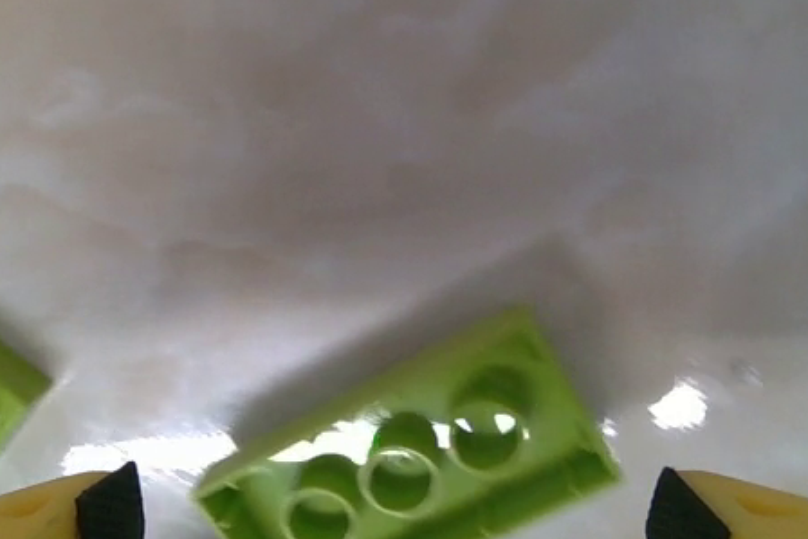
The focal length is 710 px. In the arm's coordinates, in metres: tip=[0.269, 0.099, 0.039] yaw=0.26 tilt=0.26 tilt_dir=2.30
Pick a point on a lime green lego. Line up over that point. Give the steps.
Lime green lego: pixel (469, 438)
Going straight down, the gripper lands at: (408, 421)
Gap right in the picture ~ 0.010 m
Gap up in the picture ~ -0.004 m
Picture right, in the arm's axes = (cos(yaw), sin(yaw)) = (cos(0.26), sin(0.26)) = (0.966, 0.257)
Picture up, in the arm's axes = (-sin(yaw), cos(yaw)) = (-0.257, 0.966)
Move = gap right * picture right + gap up * picture up = 0.010 * (0.966, 0.257) + (-0.004) * (-0.257, 0.966) = (0.011, -0.001) m
New position = tip + move = (0.269, 0.099) + (0.011, -0.001) = (0.280, 0.098) m
Length of the move = sqrt(0.011**2 + (-0.001)**2) = 0.011 m
Lined up before moving (within 0.02 m)? 0.011 < 0.02, so yes
